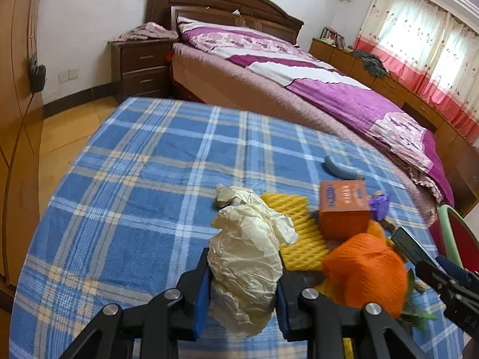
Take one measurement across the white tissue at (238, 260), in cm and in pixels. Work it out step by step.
True span ≈ 3.3 cm
Edges: (208, 256), (281, 267)
Apparent span = √((281 − 208)² + (267 − 256)²) = 74 px
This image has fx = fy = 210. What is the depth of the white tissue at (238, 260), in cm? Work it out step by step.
Distance from the camera = focal length × true span / apparent span = 210 × 3.3 / 74 = 9.4 cm
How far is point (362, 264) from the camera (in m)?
0.131
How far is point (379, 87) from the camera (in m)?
2.186
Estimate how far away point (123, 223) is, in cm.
16.3
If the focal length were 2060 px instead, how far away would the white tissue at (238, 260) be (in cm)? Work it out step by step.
Distance from the camera = focal length × true span / apparent span = 2060 × 3.3 / 74 = 91.9 cm
